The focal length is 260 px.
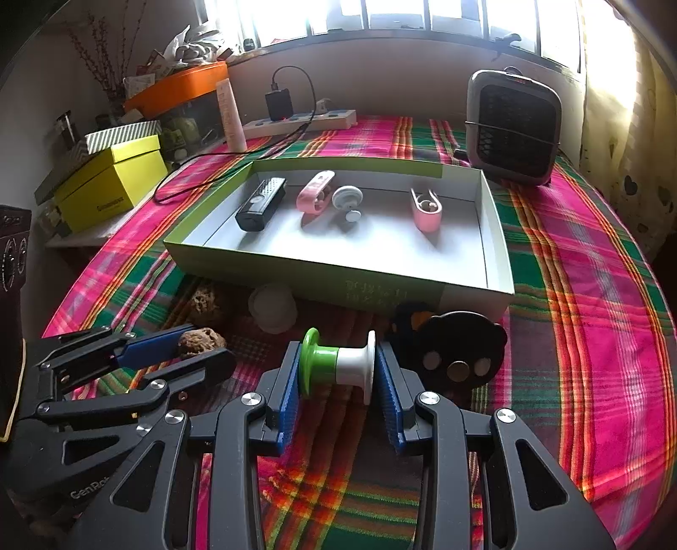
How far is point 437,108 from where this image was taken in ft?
1.500

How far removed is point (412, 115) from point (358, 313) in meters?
0.527

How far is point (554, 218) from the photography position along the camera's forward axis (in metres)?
0.194

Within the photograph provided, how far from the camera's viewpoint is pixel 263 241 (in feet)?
0.683

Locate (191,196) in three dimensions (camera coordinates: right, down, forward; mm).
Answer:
(-202, -122, 309)

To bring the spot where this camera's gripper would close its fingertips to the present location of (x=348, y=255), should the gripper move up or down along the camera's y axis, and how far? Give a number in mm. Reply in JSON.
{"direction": "up", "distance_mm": 57}

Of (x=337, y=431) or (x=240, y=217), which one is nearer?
(x=337, y=431)

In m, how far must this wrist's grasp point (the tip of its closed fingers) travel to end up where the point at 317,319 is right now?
0.032

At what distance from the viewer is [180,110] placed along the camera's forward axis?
411 mm

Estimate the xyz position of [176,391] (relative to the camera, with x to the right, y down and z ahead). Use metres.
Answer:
(-0.070, 0.047, 0.091)

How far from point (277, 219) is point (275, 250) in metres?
0.044

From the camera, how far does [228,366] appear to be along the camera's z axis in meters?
0.123

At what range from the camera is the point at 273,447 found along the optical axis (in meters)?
0.064

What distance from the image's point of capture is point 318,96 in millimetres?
505

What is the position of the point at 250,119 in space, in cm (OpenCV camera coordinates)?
(-23.1, -44.2, 57.1)

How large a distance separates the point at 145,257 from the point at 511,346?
1.108 feet

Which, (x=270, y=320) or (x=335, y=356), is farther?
(x=270, y=320)

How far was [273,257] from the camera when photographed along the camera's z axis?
0.457 feet

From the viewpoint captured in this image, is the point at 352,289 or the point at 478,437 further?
the point at 352,289

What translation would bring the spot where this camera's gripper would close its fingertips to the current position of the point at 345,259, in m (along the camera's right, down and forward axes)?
(0.005, -0.053, 0.053)

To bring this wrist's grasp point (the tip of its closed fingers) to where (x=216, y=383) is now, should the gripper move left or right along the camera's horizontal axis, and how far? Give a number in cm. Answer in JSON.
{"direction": "left", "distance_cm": 6.4}

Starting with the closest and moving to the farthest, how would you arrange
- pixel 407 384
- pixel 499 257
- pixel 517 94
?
1. pixel 407 384
2. pixel 499 257
3. pixel 517 94

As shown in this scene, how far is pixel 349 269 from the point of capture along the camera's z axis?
0.418 feet

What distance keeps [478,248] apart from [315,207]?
0.136 metres

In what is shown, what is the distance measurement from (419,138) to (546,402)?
390mm

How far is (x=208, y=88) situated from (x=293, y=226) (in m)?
0.513

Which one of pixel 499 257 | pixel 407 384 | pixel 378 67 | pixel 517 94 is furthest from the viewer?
pixel 378 67
